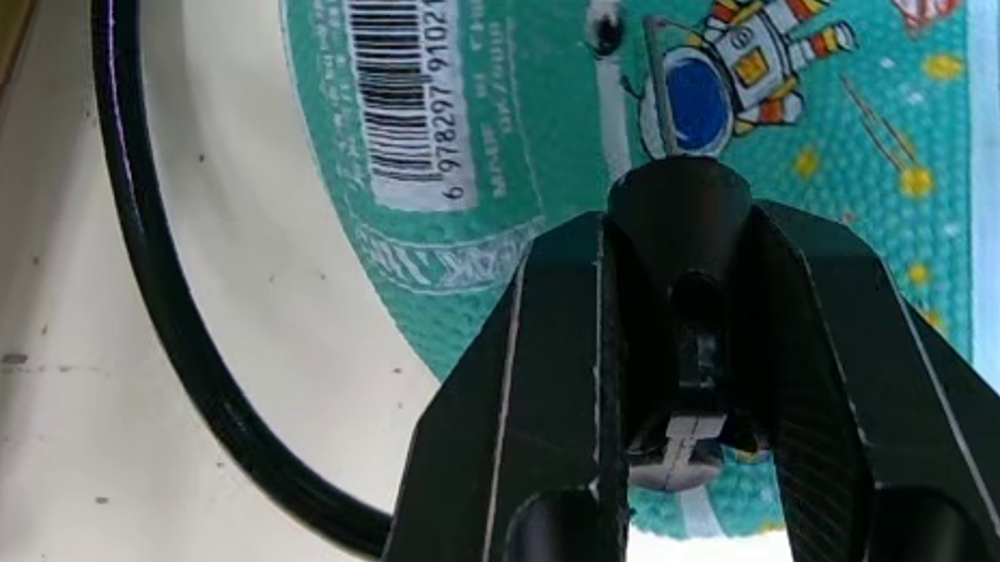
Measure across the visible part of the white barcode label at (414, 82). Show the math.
Actual span: about 1.3 cm
Edges: (359, 87), (460, 79)
Span in pixels = sqrt((460 - 359)^2 + (87 - 79)^2) = 101 px
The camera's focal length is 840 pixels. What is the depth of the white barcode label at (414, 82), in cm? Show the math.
Distance = focal length * actual span / span in pixels = 840 * 1.3 / 101 = 10.8 cm
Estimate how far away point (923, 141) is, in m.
0.115
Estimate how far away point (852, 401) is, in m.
0.064
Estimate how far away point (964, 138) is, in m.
0.115
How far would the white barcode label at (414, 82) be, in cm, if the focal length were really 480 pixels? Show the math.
Distance = focal length * actual span / span in pixels = 480 * 1.3 / 101 = 6.2 cm
